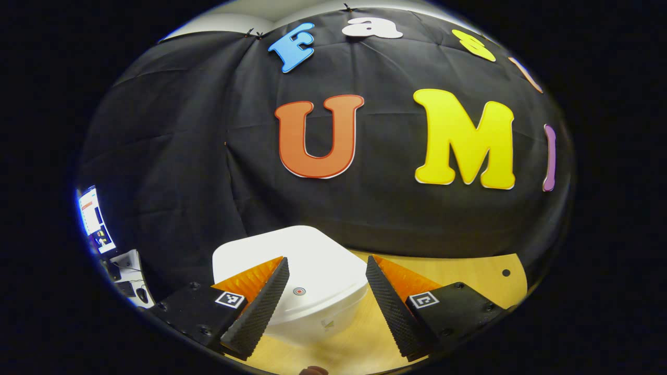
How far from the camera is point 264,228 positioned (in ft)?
2.221

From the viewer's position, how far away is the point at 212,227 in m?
0.592

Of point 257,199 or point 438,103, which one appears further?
point 257,199

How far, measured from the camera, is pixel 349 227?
1.696 ft

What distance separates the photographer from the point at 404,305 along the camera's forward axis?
2.54 inches

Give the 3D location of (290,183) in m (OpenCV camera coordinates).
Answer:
(-0.139, -0.032, 0.547)

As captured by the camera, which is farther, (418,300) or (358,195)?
(358,195)

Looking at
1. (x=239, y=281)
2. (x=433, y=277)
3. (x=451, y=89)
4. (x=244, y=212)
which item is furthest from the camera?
(x=244, y=212)

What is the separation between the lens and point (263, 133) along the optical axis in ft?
1.770

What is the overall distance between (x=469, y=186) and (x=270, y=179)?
2.074 feet

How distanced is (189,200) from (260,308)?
0.695 meters

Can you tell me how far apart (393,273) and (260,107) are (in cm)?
68.8

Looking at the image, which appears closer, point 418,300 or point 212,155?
point 418,300

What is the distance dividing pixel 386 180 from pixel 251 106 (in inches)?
23.67

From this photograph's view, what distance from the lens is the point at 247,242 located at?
24.0 cm

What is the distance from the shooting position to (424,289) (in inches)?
3.02

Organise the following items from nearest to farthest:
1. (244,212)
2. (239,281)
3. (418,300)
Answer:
(418,300) → (239,281) → (244,212)

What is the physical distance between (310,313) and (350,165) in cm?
40.4

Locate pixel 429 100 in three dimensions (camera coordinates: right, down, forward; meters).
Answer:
(0.254, -0.271, 0.316)

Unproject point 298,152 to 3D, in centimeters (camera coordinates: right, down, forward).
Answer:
(-10.4, -14.1, 50.6)

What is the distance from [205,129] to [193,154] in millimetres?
132

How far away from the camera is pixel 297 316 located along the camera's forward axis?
118 mm

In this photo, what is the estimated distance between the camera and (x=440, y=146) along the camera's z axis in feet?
1.108
